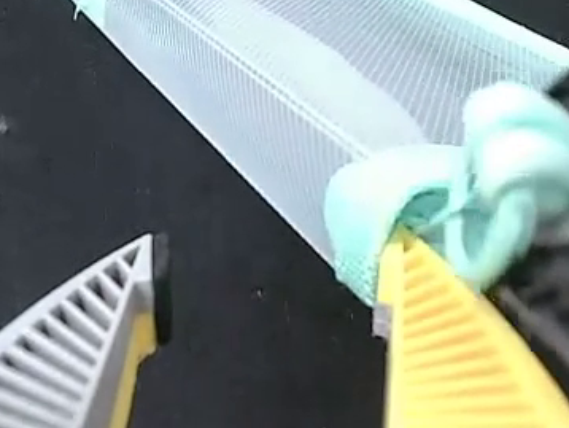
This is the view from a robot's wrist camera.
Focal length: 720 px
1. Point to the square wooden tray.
The camera can't see the square wooden tray from here.
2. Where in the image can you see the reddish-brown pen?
The camera can't see the reddish-brown pen from here.
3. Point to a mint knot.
(512,172)
